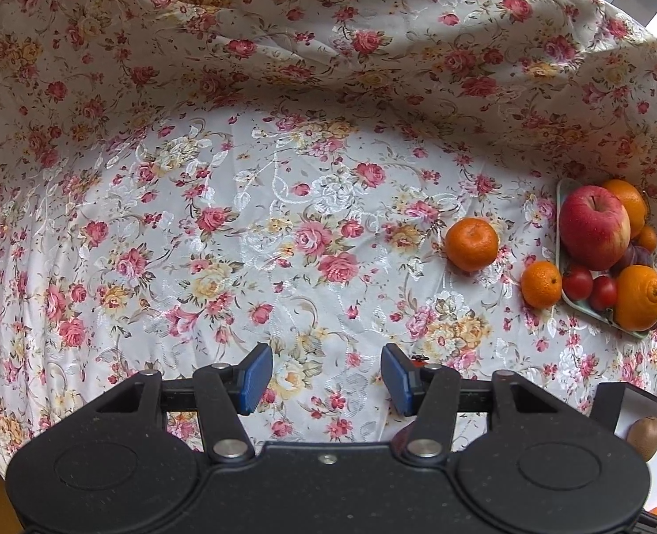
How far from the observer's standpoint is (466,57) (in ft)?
0.71

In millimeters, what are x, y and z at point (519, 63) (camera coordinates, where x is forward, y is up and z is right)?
(204, 172, 160)

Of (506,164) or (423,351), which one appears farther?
(506,164)

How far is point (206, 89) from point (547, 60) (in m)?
0.32

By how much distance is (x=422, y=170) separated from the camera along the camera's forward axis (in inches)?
10.90

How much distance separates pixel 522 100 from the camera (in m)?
0.23

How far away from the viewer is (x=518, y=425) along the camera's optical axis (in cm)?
6.3

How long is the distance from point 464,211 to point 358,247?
0.10 meters

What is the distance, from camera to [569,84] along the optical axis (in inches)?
7.70

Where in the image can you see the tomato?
[417, 360]

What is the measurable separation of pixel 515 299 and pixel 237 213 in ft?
0.80

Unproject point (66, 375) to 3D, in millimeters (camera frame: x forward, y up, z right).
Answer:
(197, -88, -217)

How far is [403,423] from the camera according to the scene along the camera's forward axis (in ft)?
0.71

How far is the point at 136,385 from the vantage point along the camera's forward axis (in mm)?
82

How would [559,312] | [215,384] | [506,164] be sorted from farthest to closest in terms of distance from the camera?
[506,164] > [559,312] > [215,384]

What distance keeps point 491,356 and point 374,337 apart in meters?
0.10

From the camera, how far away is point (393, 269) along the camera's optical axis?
24.8cm

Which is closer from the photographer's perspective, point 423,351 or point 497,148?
point 423,351
